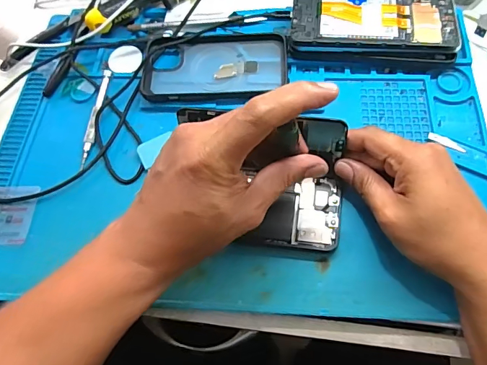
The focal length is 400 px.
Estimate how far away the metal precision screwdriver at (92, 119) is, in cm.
40.7
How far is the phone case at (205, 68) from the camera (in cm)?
42.7
